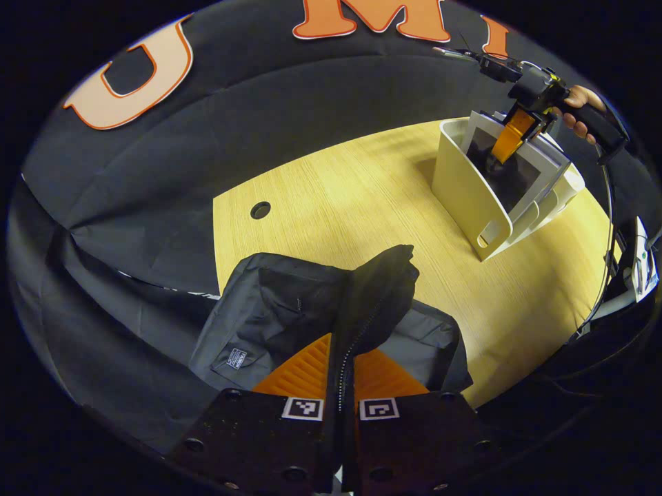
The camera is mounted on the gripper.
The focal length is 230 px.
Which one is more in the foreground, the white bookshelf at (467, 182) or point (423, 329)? It looks like point (423, 329) is nearer.
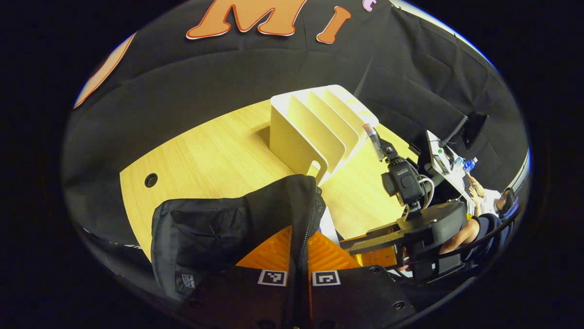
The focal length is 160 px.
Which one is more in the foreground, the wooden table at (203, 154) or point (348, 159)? It looks like the wooden table at (203, 154) is nearer.
